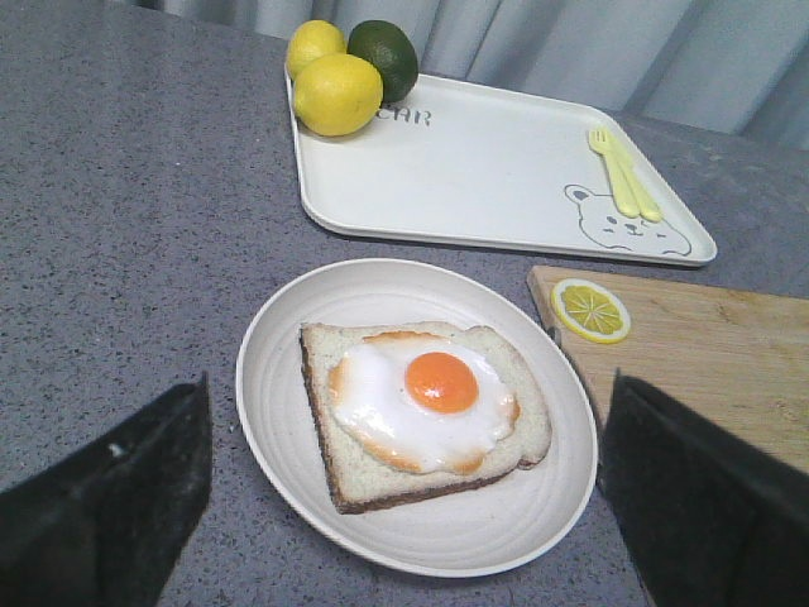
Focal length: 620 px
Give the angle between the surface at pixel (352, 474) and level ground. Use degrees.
2°
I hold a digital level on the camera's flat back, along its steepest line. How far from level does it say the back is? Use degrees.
48°
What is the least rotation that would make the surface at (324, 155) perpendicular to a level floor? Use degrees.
88°
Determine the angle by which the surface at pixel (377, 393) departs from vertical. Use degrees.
84°
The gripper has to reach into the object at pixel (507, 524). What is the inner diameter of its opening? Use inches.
7 in
